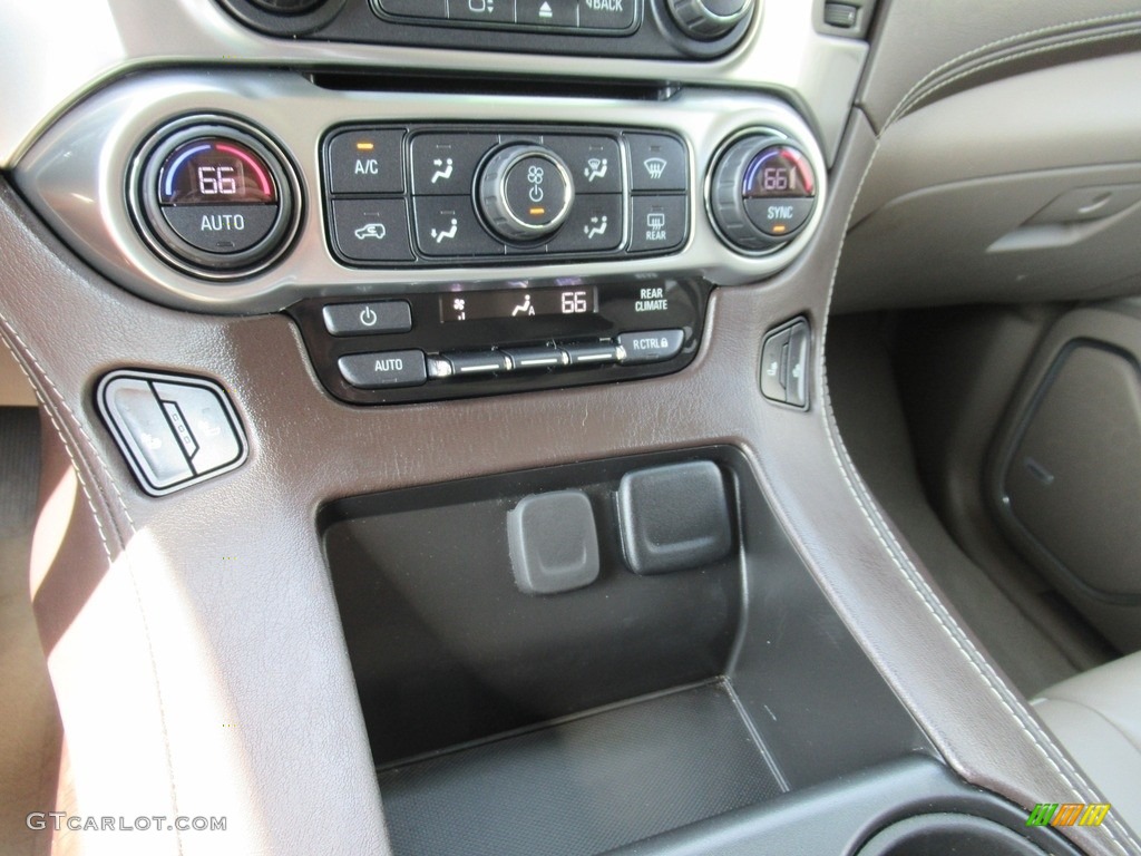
A ruler laid along the climate control panel @ (501,339) would read about 14 cm.
